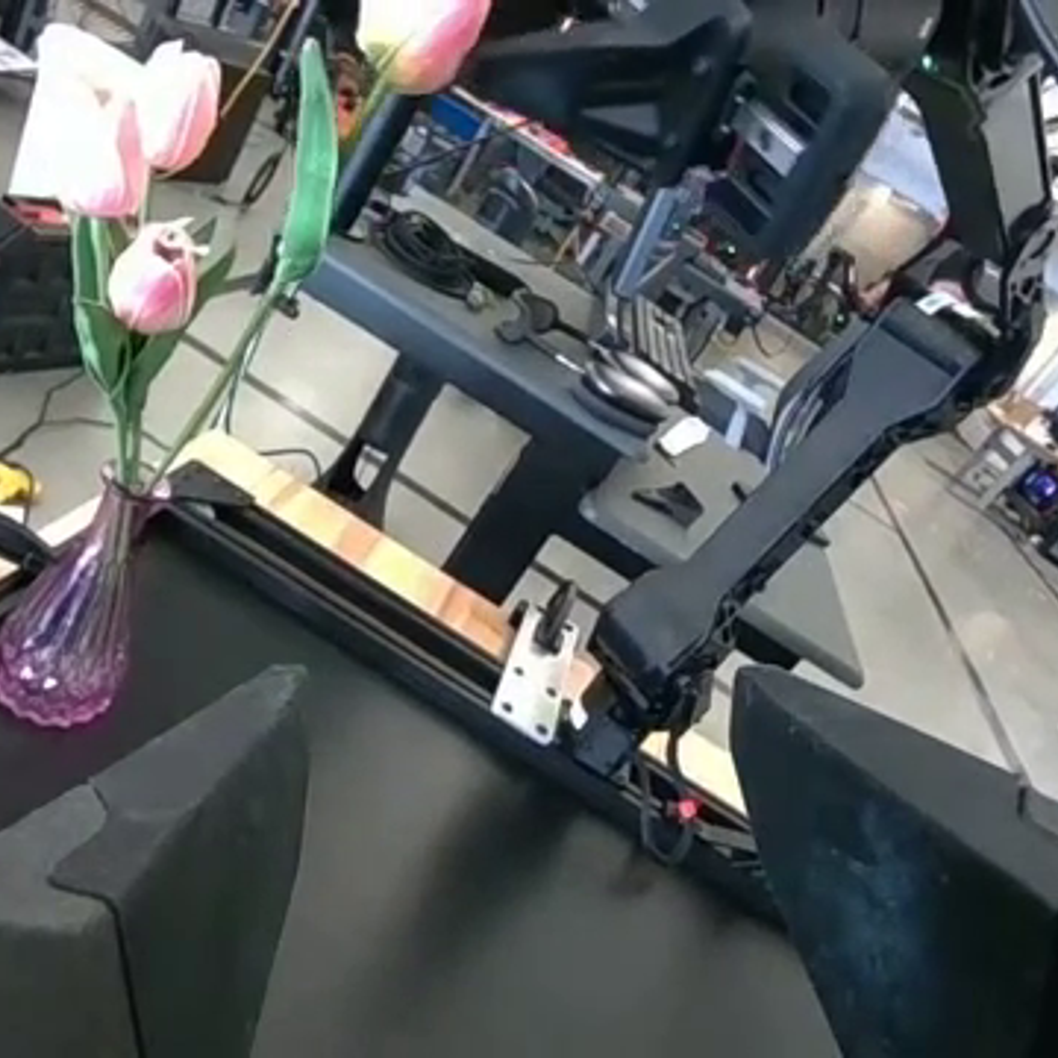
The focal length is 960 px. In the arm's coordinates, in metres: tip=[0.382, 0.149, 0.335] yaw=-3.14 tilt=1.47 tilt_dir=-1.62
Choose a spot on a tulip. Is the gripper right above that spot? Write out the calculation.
Tulip: pixel (415, 60)
Where the gripper would land: below the picture
Error right in the picture ≈ -0.048 m
Error up in the picture ≈ 0.230 m
Picture right, in the arm's axes = (cos(yaw), sin(yaw)) = (cos(-3.14), sin(-3.14)) = (-1.000, -0.002)
Picture up, in the arm's axes = (-sin(yaw), cos(yaw)) = (0.002, -1.000)
Move = error right × picture right + error up × picture up = -0.048 × (-1.000, -0.002) + 0.230 × (0.002, -1.000) = (0.048, -0.230) m
New position = tip + move = (0.382, 0.149) + (0.048, -0.230) = (0.430, -0.081) m
Distance to move = √(0.048² + (-0.230)²) = 0.235 m
Lined up (within 0.02 m)? 0.235 ≥ 0.02, so no
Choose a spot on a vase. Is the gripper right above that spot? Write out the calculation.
Vase: pixel (63, 642)
Where the gripper would land: below the picture
Error right in the picture ≈ -0.089 m
Error up in the picture ≈ 0.321 m
Picture right, in the arm's axes = (cos(yaw), sin(yaw)) = (cos(-3.14), sin(-3.14)) = (-1.000, -0.002)
Picture up, in the arm's axes = (-sin(yaw), cos(yaw)) = (0.002, -1.000)
Move = error right × picture right + error up × picture up = -0.089 × (-1.000, -0.002) + 0.321 × (0.002, -1.000) = (0.090, -0.321) m
New position = tip + move = (0.382, 0.149) + (0.090, -0.321) = (0.472, -0.172) m
Distance to move = √(0.090² + (-0.321)²) = 0.333 m
Lined up (within 0.02 m)? 0.333 ≥ 0.02, so no
